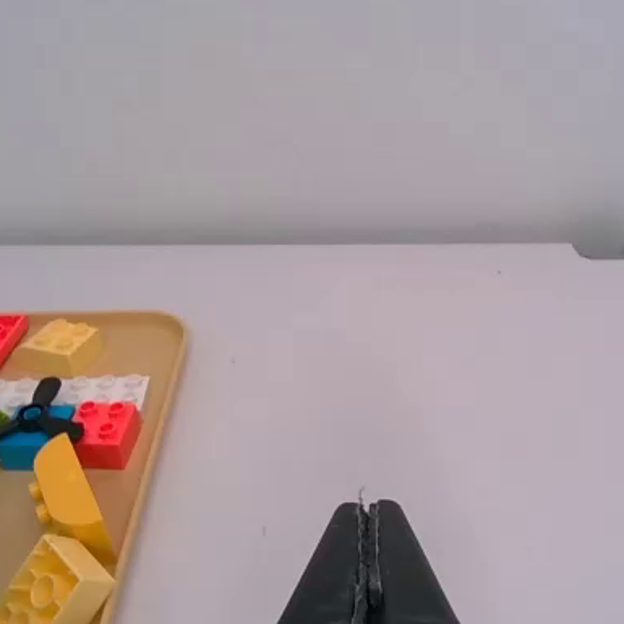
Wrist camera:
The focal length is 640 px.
Q1. Turn the image upside down: which of the yellow studded plastic block @ <59, 590> or the pale yellow block @ <62, 350> would now appear higher?
A1. The yellow studded plastic block

Q2. Relative to the pale yellow block @ <62, 350>, is a leftward gripper move in the camera view a move away from or toward it?
A2. Toward

Q3. Which vertical line of a 3x3 composition grid lies closer to the yellow studded plastic block @ <59, 590>: left or right?
A3. Left

Q4. Was the camera aimed too far left to have the pale yellow block @ <62, 350> centred?
A4. No

